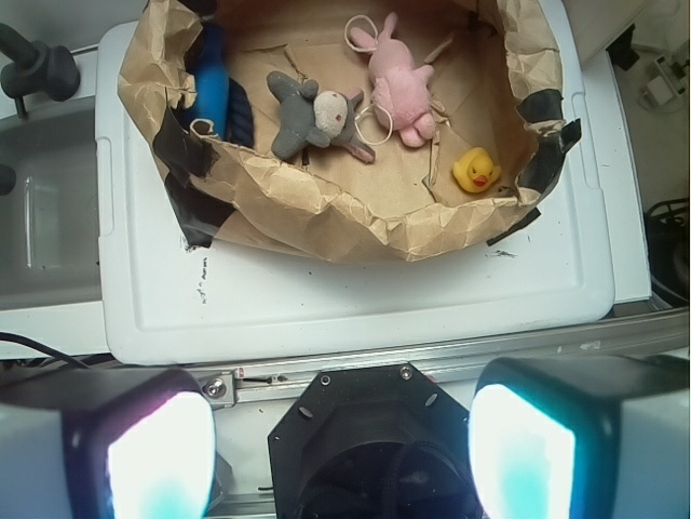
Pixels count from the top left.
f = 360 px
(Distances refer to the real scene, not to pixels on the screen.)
<question>What is the distance between the spot at pixel column 416, row 242 and the spot at pixel column 416, row 159, measured point to point?</question>
<answer>13 cm</answer>
<question>Measure the spot at pixel column 255, row 290 to the spot at pixel column 533, row 279, straight line.</question>
<answer>22 cm</answer>
<question>what depth is the spot at pixel column 255, row 290 at</question>
<answer>28 cm</answer>
<question>I need to know which of the spot at pixel column 482, row 264 and the spot at pixel column 416, row 242 is farther from the camera.</question>
<answer>the spot at pixel column 482, row 264</answer>
